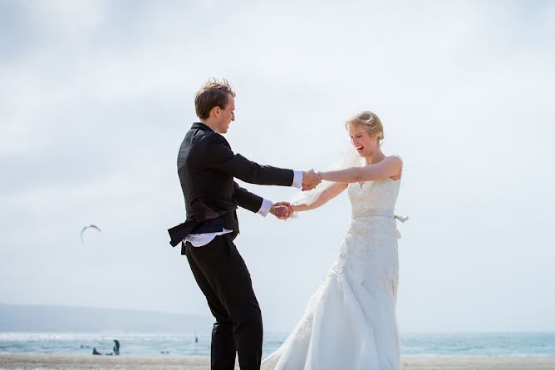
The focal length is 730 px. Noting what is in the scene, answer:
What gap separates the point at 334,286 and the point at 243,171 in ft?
4.12

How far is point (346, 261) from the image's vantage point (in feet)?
19.2

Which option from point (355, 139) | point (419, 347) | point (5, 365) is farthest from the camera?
point (419, 347)

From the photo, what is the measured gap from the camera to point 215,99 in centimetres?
547

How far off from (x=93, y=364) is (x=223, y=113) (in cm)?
1554

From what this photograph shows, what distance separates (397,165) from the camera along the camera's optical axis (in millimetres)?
5974

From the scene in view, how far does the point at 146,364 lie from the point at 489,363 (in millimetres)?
10001

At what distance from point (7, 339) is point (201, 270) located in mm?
64403

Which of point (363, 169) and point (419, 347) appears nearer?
point (363, 169)

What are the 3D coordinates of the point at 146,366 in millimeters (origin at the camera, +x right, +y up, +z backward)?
(-3375, -4678, -18856)

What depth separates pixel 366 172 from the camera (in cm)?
585

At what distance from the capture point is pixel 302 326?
18.5ft

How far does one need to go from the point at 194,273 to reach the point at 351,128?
5.90 feet

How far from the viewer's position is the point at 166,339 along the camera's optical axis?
78704 mm

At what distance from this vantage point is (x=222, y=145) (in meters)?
5.22

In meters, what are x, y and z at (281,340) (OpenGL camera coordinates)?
(0.29, -12.02, -56.08)

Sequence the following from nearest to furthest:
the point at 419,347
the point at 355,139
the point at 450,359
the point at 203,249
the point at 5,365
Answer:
the point at 203,249
the point at 355,139
the point at 5,365
the point at 450,359
the point at 419,347

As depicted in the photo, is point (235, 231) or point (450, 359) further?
point (450, 359)

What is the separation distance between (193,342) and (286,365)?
6278 centimetres

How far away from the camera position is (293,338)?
5.56m

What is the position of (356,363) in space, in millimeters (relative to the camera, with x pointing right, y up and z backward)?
(582, -1311, -5296)

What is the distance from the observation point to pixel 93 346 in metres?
51.6

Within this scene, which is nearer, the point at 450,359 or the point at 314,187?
the point at 314,187
